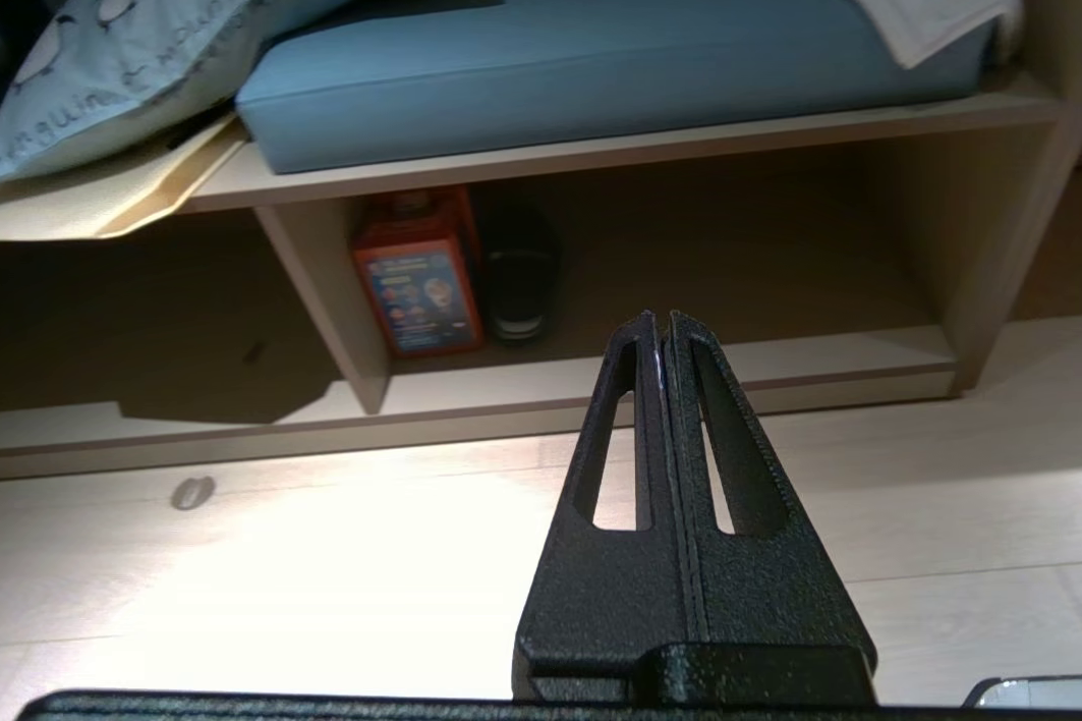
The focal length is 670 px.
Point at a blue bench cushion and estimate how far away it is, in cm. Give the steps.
Location: (458, 72)
Endpoints: (238, 94), (872, 24)
Apparent size = √((872 - 238)² + (94 - 24)²) = 638 px
Physical size ≈ 59.6 cm
Depth = focal length · physical size / apparent size = 670 · 59.6 / 638 = 62.6 cm
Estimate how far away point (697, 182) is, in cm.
123.2
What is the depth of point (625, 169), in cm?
128.0
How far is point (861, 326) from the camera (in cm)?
93.4
